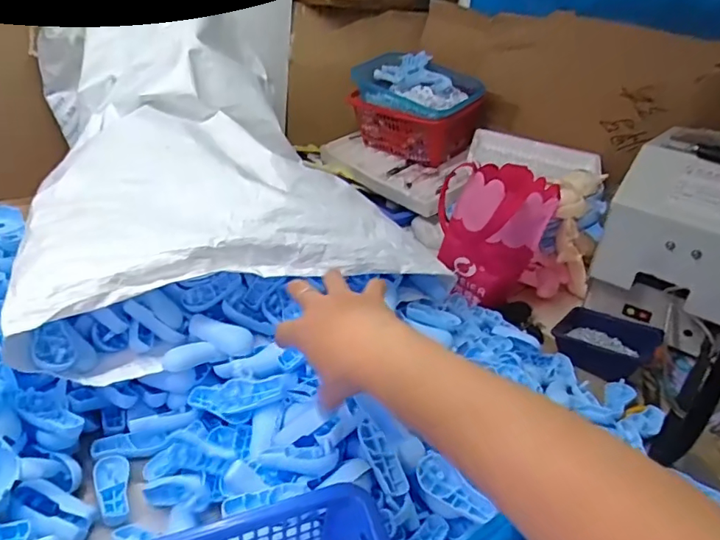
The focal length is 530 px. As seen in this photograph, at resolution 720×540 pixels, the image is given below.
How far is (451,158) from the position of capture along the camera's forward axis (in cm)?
114.1

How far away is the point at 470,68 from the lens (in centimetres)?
125.5

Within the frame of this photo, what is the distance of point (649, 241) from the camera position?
736 mm

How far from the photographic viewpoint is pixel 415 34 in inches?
50.62

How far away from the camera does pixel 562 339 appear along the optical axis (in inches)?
28.97

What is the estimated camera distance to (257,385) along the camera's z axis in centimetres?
50.5

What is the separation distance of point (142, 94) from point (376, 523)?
60.8 cm

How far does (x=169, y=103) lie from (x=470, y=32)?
778mm

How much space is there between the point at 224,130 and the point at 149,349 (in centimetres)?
34.4

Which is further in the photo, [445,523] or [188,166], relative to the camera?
[188,166]

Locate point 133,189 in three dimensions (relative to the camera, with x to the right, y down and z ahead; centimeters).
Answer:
(-24.4, -8.7, 57.2)

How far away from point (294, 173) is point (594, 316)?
49.2 cm

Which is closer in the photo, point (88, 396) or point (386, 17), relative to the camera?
point (88, 396)

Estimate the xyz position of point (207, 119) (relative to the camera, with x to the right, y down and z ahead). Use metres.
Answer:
(-0.214, -0.211, 0.743)

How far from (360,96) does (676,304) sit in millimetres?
745

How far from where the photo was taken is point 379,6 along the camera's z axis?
125.3 cm

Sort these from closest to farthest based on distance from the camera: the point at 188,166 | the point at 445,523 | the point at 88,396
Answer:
the point at 445,523
the point at 88,396
the point at 188,166

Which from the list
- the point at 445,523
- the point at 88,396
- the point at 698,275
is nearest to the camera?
the point at 445,523

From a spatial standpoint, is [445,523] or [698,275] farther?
[698,275]

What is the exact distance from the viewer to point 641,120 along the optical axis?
1.05 meters

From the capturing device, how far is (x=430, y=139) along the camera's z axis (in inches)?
43.27

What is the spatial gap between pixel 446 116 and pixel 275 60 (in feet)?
1.54

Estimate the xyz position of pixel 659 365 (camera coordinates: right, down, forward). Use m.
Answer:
(0.413, 0.132, 0.733)
